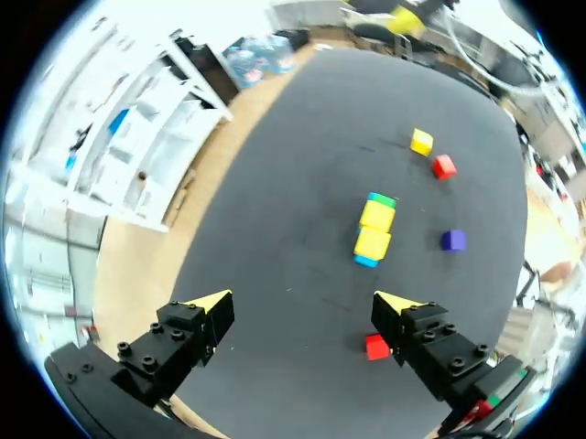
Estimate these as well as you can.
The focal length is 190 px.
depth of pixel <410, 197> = 28.6 cm.
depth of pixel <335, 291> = 28.1 cm.
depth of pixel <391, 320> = 8.1 cm.
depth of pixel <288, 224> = 32.3 cm.
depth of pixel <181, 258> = 121.5 cm.
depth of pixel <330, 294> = 28.2 cm.
